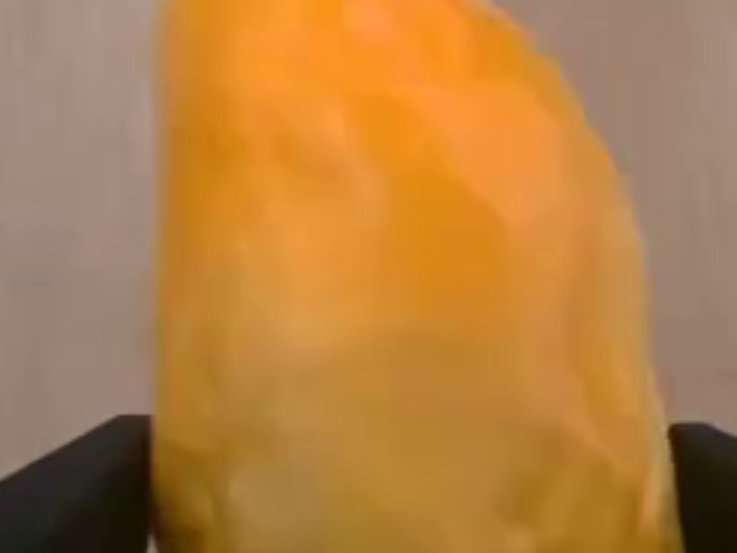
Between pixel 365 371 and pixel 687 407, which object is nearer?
pixel 365 371

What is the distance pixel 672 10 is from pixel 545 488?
0.11 metres

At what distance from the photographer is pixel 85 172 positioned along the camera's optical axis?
150 mm

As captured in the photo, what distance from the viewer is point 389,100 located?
0.329ft

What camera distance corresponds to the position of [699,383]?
14.1 centimetres

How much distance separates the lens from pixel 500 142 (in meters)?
0.10

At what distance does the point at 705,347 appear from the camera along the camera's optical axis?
144 millimetres

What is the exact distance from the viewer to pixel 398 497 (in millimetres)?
87

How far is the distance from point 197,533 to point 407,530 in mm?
20

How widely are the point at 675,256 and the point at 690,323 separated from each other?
0.036 feet

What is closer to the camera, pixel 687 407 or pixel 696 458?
pixel 696 458

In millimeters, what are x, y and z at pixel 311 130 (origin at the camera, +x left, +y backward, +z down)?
(6, -99, -14)

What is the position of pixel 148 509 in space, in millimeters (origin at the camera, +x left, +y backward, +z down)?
(23, -101, 24)

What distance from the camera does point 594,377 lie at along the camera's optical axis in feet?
0.31

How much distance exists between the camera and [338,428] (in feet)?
0.29

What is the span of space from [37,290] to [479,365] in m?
0.08

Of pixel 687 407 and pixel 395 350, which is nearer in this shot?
pixel 395 350

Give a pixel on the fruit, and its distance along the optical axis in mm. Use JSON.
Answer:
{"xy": [404, 344], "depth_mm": 91}
